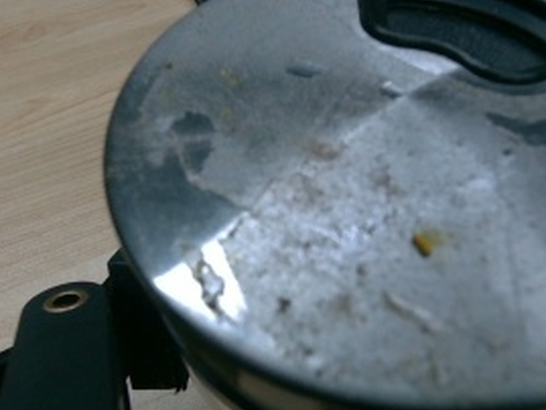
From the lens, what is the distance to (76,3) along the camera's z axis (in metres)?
0.264

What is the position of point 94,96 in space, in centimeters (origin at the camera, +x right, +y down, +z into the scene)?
(-8.1, -5.0, 21.2)

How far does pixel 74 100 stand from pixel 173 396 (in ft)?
0.478

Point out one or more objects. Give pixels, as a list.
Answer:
- scuffed silver lid (419, 189)

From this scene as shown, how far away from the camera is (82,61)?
0.228m

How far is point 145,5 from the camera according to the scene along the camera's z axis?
0.259 m

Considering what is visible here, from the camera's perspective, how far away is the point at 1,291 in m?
0.154

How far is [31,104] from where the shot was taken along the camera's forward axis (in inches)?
8.33

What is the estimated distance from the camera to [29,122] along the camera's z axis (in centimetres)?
20.4

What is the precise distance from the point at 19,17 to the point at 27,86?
0.066m

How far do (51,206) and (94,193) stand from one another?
1.6cm

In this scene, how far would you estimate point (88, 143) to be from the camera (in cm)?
19.3

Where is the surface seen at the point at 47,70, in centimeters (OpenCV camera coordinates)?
(-10.8, -6.5, 22.6)

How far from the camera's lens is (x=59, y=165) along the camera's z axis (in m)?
0.187
